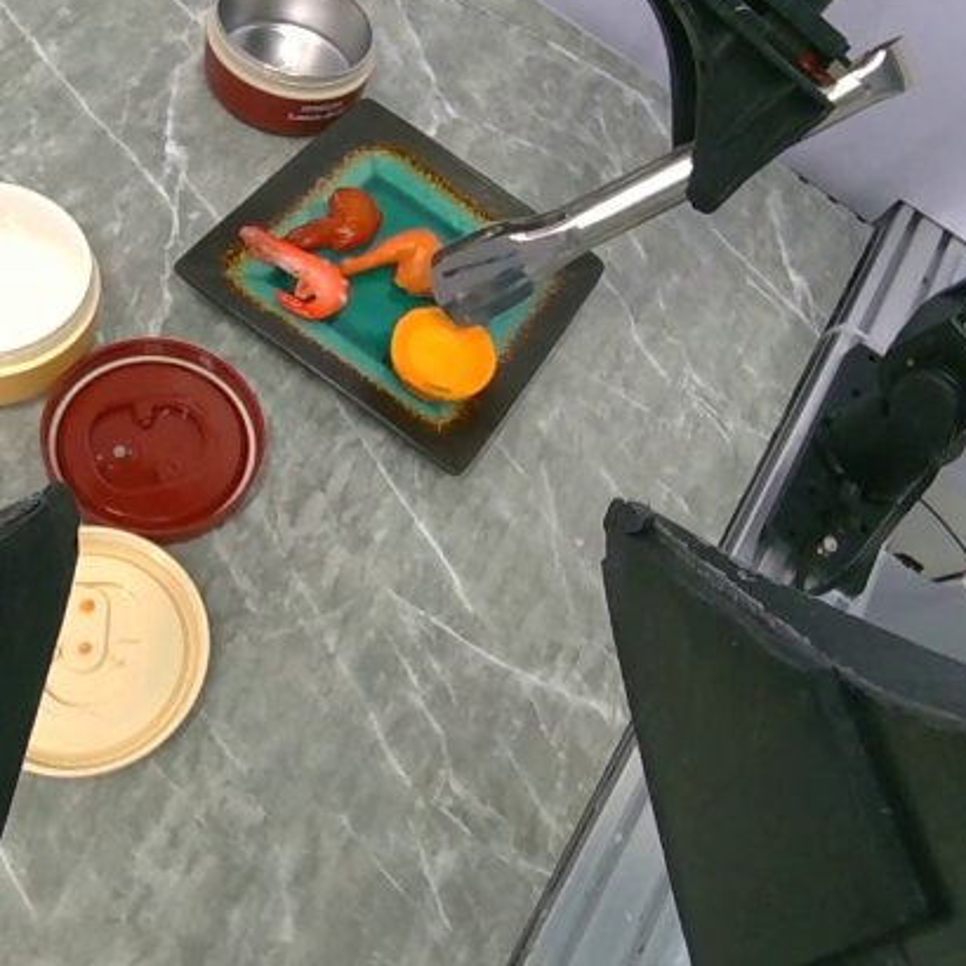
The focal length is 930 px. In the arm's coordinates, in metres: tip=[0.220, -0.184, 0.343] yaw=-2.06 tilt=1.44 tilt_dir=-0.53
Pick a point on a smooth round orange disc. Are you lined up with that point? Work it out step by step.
Smooth round orange disc: pixel (441, 359)
Going straight down, the gripper lands at: (193, 808)
Gap right in the image ~ 0.113 m
Gap up in the image ~ 0.240 m
Image right, in the arm's axes = (cos(yaw), sin(yaw)) = (cos(-2.06), sin(-2.06)) = (-0.470, -0.883)
Image up, in the arm's axes = (-sin(yaw), cos(yaw)) = (0.883, -0.470)
Move = gap right * image right + gap up * image up = 0.113 * (-0.470, -0.883) + 0.240 * (0.883, -0.470) = (0.159, -0.213) m
New position = tip + move = (0.220, -0.184) + (0.159, -0.213) = (0.379, -0.397) m
Length of the move = sqrt(0.159**2 + (-0.213)**2) = 0.266 m
Lined up (within 0.02 m)? 0.266 >= 0.02, so no
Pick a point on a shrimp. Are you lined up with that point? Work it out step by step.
Shrimp: pixel (321, 288)
Going straight down, the gripper lands at: (193, 808)
Gap right in the image ~ 0.044 m
Gap up in the image ~ 0.291 m
Image right, in the arm's axes = (cos(yaw), sin(yaw)) = (cos(-2.06), sin(-2.06)) = (-0.470, -0.883)
Image up, in the arm's axes = (-sin(yaw), cos(yaw)) = (0.883, -0.470)
Move = gap right * image right + gap up * image up = 0.044 * (-0.470, -0.883) + 0.291 * (0.883, -0.470) = (0.236, -0.176) m
New position = tip + move = (0.220, -0.184) + (0.236, -0.176) = (0.456, -0.360) m
Length of the move = sqrt(0.236**2 + (-0.176)**2) = 0.294 m
Lined up (within 0.02 m)? 0.294 >= 0.02, so no
